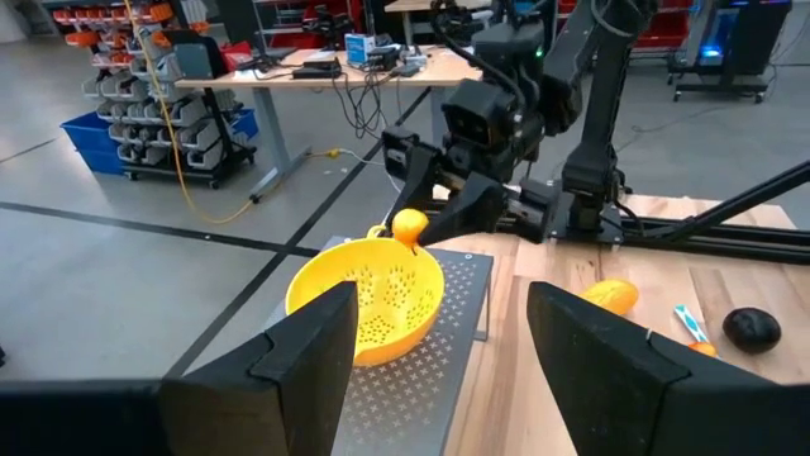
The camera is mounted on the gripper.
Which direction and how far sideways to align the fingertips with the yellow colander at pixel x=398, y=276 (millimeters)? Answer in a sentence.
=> The lateral move that lines the hand up with the yellow colander at pixel x=398, y=276 is 23 millimeters to the left.
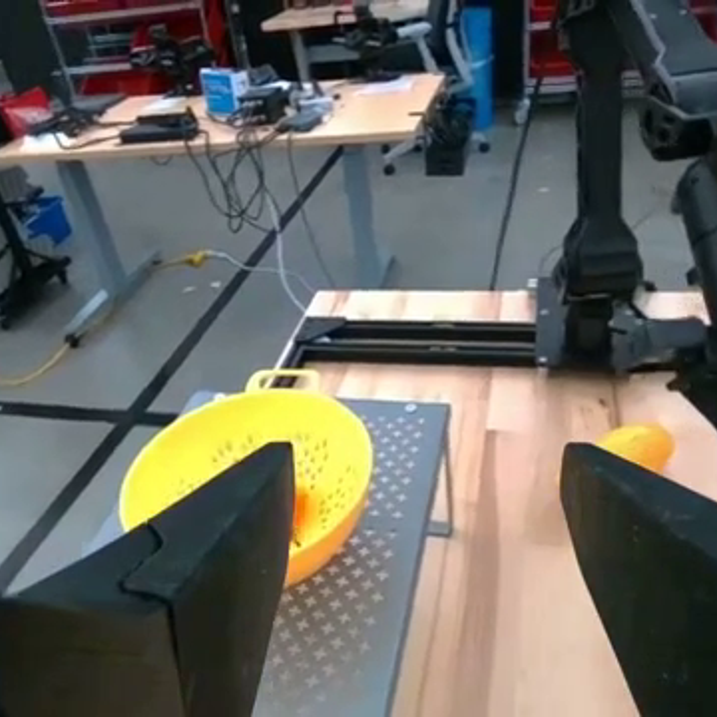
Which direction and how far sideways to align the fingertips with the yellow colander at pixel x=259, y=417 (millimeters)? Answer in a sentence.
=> The lateral move that lines the hand up with the yellow colander at pixel x=259, y=417 is 91 millimeters to the left.
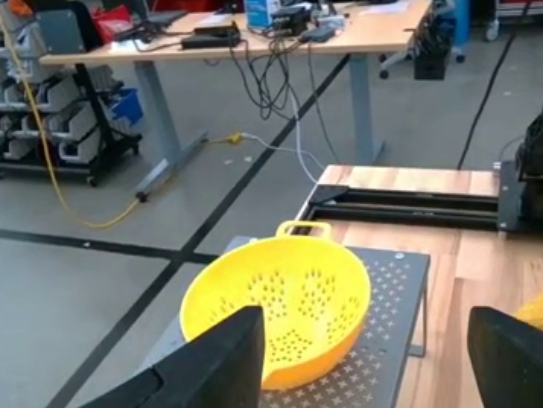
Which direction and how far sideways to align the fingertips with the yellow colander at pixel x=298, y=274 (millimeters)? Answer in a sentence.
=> The lateral move that lines the hand up with the yellow colander at pixel x=298, y=274 is 35 millimeters to the left.
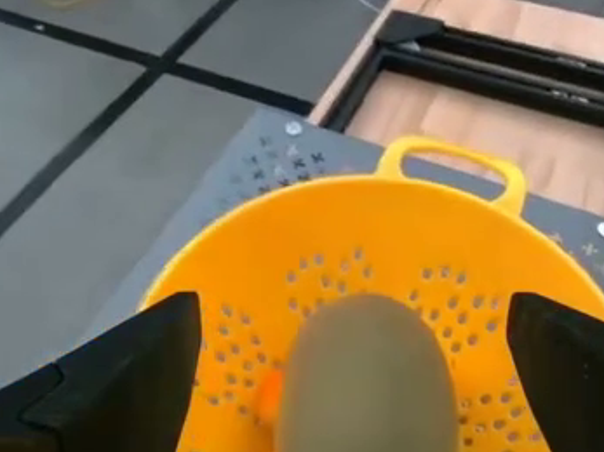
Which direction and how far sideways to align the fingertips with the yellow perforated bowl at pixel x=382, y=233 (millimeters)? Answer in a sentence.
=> The lateral move that lines the hand up with the yellow perforated bowl at pixel x=382, y=233 is 18 millimeters to the right.
